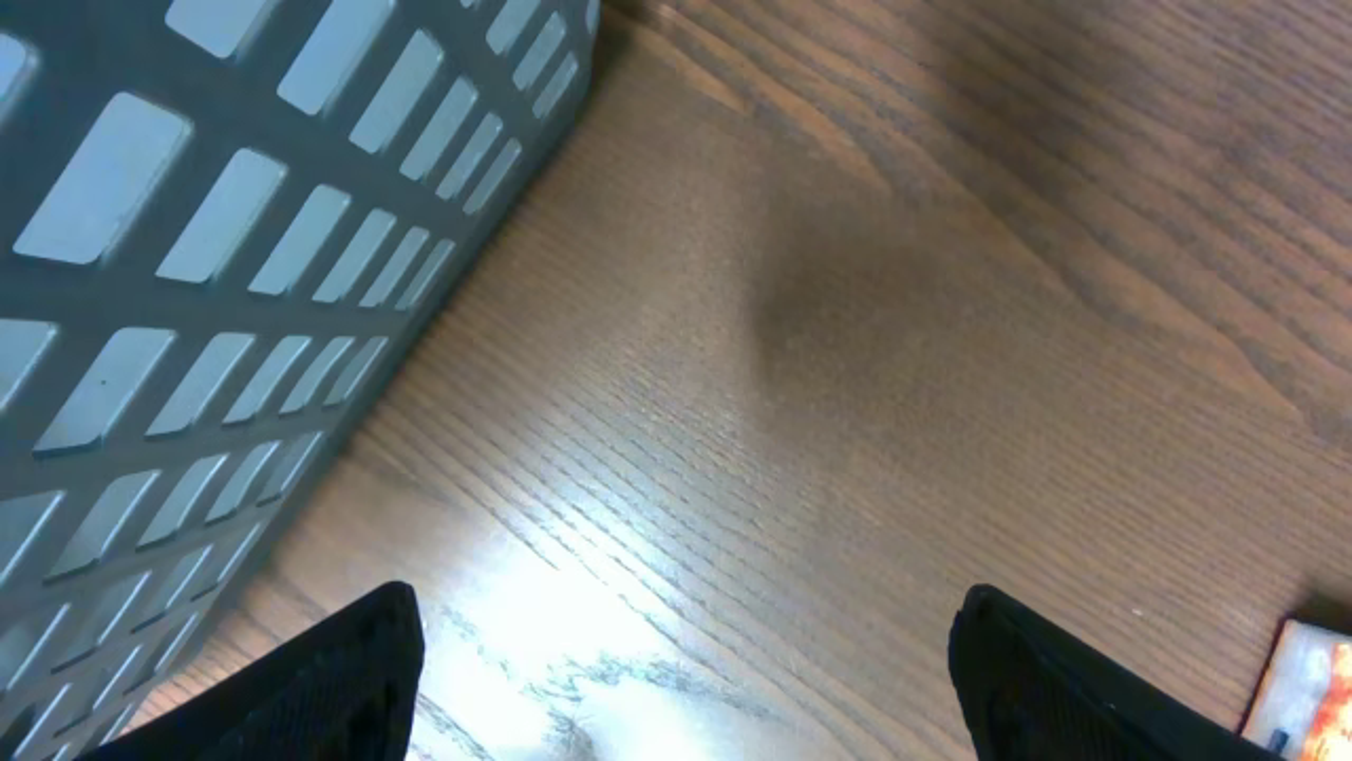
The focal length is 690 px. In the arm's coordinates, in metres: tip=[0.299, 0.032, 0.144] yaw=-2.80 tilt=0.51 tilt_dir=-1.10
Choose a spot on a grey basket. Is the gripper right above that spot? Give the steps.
Grey basket: pixel (275, 151)
Spot straight below the gripper: (705, 494)
Offset right in the picture ≈ -0.072 m
Offset up in the picture ≈ 0.074 m
Picture right, in the arm's axes = (cos(yaw), sin(yaw)) = (cos(-2.80), sin(-2.80)) = (-0.942, -0.335)
Picture up, in the arm's axes = (-sin(yaw), cos(yaw)) = (0.335, -0.942)
Move = offset right × picture right + offset up × picture up = -0.072 × (-0.942, -0.335) + 0.074 × (0.335, -0.942) = (0.093, -0.046) m
New position = tip + move = (0.299, 0.032) + (0.093, -0.046) = (0.392, -0.014) m
Distance to move = √(0.093² + (-0.046)²) = 0.104 m
Lined up (within 0.02 m)? 0.104 ≥ 0.02, so no
